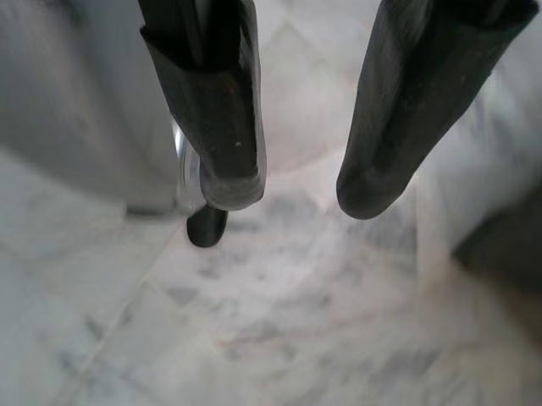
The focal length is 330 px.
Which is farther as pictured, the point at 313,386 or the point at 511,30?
the point at 313,386

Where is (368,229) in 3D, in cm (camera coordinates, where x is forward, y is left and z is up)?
(63.2, -17.8, -4.2)

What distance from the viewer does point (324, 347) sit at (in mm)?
609

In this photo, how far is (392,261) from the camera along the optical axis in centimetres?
63.4

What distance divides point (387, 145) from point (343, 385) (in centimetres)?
64.8

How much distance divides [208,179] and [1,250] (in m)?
0.663

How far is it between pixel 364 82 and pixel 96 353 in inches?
25.63

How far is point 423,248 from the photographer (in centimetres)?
64.5

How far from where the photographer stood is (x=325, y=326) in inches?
24.07

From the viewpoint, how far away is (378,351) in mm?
621

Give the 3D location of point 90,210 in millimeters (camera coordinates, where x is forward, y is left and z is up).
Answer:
(581, 323, -4)

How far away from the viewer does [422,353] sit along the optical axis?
2.080 ft

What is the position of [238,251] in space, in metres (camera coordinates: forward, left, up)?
(0.604, 0.065, -0.079)

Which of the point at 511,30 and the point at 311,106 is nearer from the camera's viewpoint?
the point at 511,30

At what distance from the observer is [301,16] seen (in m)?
0.643

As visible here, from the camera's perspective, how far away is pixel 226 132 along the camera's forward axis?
0.063 meters

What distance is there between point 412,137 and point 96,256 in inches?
24.48

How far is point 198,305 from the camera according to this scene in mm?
589

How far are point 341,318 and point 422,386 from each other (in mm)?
208

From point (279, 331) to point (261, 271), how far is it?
0.365 ft
